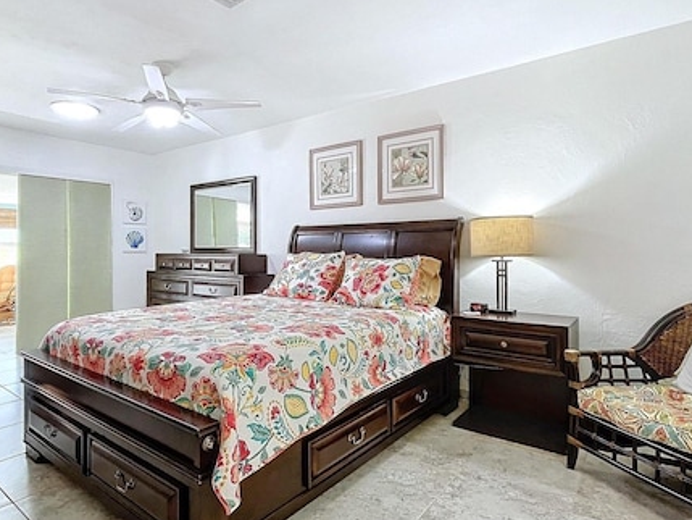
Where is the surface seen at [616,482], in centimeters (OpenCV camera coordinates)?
(141, 116, 238)

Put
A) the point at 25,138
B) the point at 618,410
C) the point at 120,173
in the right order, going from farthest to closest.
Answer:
the point at 120,173 → the point at 25,138 → the point at 618,410

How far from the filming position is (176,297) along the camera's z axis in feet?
16.7

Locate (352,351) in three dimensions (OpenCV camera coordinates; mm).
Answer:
(23, 472, 2249)

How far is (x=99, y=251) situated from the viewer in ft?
18.1

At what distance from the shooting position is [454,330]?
3.12 metres

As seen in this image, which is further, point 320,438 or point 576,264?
point 576,264

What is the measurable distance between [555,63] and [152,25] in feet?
9.21

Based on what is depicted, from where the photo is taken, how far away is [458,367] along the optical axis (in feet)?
11.7

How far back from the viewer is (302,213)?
457 cm

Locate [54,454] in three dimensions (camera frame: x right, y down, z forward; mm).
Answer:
(-1557, 1028, 2186)

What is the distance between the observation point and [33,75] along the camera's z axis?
3.18 meters

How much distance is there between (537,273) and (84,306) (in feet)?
17.7

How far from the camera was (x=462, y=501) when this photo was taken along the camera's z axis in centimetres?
218

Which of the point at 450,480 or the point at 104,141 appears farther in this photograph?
the point at 104,141

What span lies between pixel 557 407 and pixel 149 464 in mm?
2753

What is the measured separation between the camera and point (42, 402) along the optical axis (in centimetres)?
226

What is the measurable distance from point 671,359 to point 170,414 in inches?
110

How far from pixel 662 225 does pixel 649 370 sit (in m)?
0.92

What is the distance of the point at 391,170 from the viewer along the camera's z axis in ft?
13.0

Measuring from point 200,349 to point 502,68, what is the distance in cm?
306

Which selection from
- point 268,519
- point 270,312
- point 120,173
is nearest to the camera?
point 268,519
